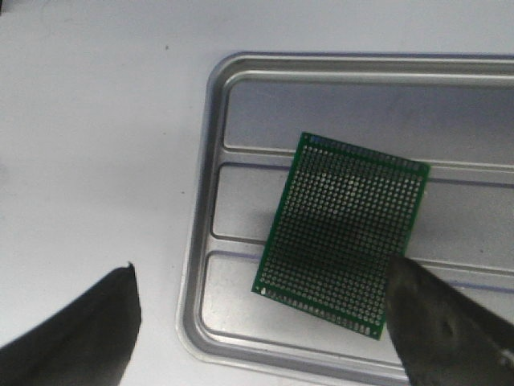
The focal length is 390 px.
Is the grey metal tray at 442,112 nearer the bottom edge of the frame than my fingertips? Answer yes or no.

No.

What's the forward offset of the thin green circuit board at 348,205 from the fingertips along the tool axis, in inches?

2.9 inches or so.

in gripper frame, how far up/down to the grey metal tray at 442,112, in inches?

It's 1.5 inches up.

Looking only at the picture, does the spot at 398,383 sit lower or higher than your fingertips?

In the picture, the spot at 398,383 appears lower than the fingertips.

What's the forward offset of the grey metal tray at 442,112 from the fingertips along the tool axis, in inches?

3.4 inches or so.

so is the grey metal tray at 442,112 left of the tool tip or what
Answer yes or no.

no

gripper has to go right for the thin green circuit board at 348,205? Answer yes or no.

yes

